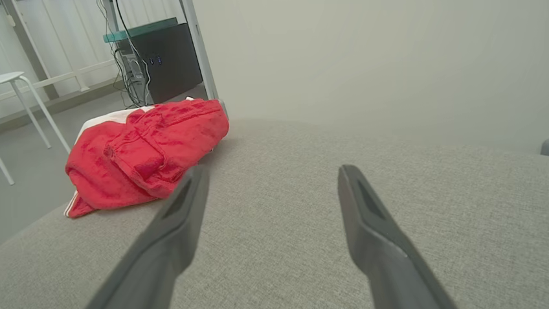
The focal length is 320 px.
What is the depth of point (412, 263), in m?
0.071
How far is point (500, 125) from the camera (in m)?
0.604
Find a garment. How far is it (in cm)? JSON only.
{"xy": [133, 155], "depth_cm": 34.8}
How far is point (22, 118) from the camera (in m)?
2.507
